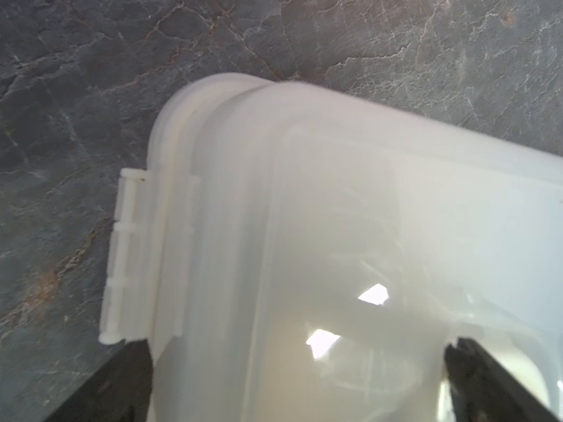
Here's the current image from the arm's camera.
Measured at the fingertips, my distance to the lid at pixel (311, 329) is 18 millimeters.
